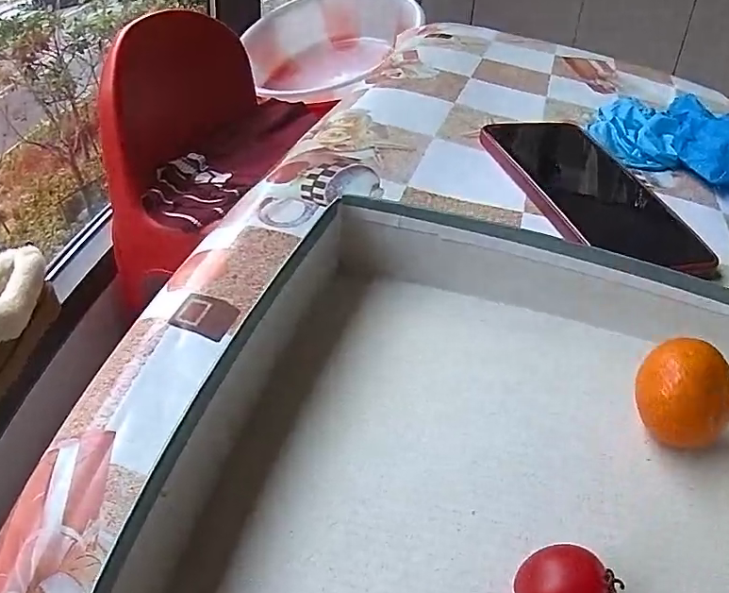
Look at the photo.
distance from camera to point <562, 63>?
52.4 cm.
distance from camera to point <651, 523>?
15.6 cm.
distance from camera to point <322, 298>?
23.9 cm.
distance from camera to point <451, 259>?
23.6 cm.
